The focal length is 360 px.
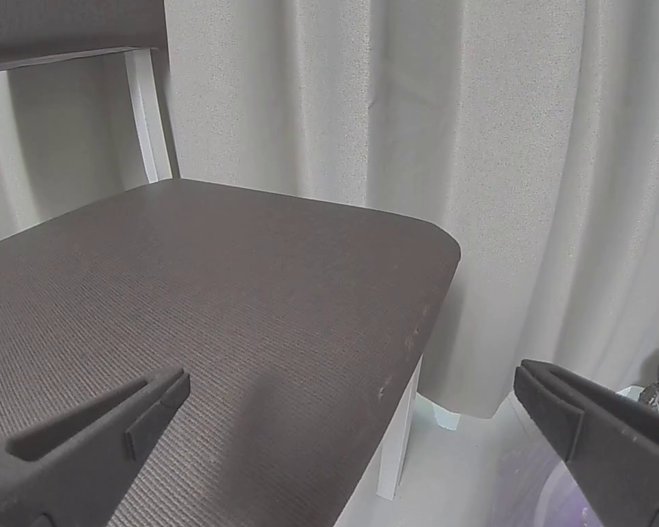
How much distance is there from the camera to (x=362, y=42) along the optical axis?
0.884 ft

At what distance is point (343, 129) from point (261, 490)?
0.964ft

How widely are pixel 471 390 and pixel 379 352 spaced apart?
18.72 inches

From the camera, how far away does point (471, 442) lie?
1.867 ft

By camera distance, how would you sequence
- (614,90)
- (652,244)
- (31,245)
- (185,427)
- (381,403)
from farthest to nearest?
(652,244) → (614,90) → (31,245) → (381,403) → (185,427)

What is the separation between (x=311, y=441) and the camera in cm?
12.6

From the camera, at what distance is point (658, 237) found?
0.40 metres

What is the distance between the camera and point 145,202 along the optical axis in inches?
13.60

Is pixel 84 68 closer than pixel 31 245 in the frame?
No

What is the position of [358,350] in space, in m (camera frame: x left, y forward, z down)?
(-0.013, 0.163, 0.040)

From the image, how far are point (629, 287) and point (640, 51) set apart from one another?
31.9 centimetres

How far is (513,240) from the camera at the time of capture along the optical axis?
417 mm

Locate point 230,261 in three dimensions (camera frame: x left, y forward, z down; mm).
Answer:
(64, 231, -1)

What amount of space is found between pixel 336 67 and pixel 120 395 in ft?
1.04

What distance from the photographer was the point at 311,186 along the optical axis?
454mm

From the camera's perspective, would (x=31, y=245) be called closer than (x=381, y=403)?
No

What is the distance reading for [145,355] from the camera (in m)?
0.16

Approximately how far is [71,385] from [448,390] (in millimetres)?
564

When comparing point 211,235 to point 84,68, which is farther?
point 84,68

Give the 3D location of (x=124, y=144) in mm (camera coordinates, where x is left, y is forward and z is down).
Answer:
(282, 428, -152)

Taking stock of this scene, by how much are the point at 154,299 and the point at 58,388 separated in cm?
7.3

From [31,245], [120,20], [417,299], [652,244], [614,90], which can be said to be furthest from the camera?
[652,244]

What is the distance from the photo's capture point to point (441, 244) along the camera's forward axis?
261mm
